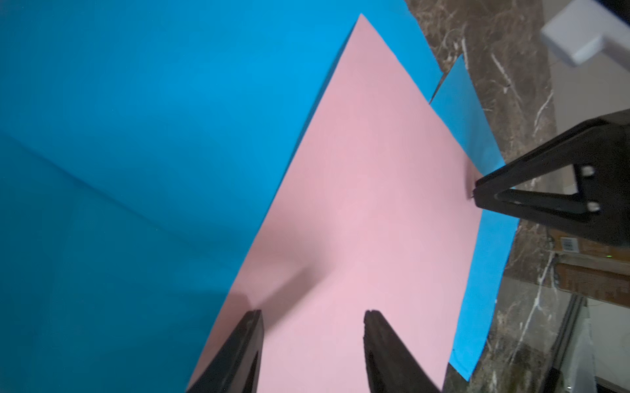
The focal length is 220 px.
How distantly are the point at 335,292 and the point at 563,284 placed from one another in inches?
16.21

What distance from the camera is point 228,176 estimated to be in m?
0.091

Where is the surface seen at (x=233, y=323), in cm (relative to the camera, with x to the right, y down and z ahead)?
(-3.3, 5.0, 9.3)

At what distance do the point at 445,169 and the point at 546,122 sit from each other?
26.5 centimetres

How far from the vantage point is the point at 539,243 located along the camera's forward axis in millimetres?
293

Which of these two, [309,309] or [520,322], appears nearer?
[309,309]

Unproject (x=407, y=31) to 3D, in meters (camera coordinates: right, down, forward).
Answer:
(0.065, -0.105, 0.150)

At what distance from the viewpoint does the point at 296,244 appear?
0.354 feet

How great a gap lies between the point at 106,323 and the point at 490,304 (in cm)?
28.8

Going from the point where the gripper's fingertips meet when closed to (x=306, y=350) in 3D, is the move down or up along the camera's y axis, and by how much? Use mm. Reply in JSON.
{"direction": "down", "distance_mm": 23}

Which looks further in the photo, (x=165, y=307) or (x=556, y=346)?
(x=556, y=346)

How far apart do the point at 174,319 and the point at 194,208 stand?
0.039 metres

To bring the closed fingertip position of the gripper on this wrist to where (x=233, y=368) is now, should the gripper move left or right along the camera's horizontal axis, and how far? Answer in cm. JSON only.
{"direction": "left", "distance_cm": 2.3}

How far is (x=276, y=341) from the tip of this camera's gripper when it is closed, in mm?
23

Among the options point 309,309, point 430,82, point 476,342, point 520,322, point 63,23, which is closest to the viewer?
point 63,23

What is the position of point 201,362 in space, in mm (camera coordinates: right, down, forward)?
(-44, 61, 87)

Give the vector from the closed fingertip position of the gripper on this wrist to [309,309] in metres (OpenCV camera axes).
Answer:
(-0.002, 0.004, 0.017)

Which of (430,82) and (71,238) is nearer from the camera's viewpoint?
(71,238)

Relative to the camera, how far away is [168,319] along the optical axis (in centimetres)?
8.1

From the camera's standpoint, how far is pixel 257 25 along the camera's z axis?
0.096m

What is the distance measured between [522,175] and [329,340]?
168 mm

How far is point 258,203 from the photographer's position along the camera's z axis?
98 mm

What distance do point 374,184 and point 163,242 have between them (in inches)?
4.24

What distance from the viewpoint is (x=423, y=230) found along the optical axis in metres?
0.158

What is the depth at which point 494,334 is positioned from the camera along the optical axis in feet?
0.736

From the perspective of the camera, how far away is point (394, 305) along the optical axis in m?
0.144

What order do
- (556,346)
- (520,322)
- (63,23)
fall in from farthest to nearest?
(556,346) → (520,322) → (63,23)
